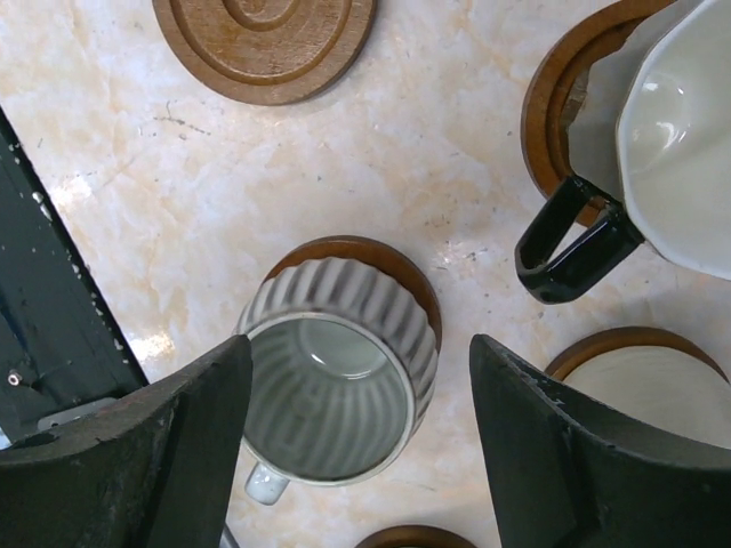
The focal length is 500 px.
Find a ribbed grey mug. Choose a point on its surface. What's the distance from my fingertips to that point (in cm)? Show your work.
Where the fingertips would meet: at (360, 345), depth ≈ 14.9 cm
Ribbed grey mug: at (351, 399), depth ≈ 28.0 cm
Forward = object depth - fingertip depth = 28.0 - 14.9 = 13.1 cm
Right of the fingertips ≈ -0.9 cm
Down from the fingertips ≈ 4.8 cm
Total distance = √(forward² + right² + down²) = √(13.1² + (-0.9)² + 4.8²) = 14.0 cm
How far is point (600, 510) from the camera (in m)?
0.067
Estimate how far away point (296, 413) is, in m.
0.270
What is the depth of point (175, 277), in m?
0.294
